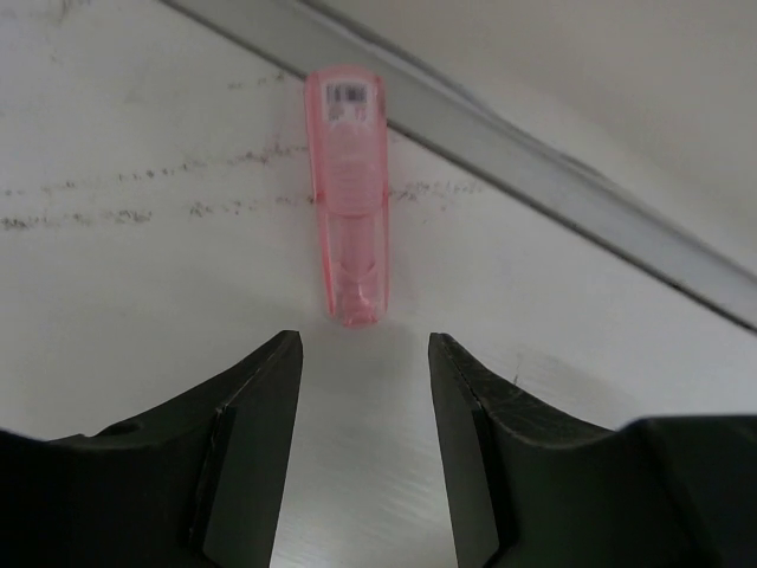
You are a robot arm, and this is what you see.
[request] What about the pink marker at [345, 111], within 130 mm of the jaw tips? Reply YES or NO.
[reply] YES.
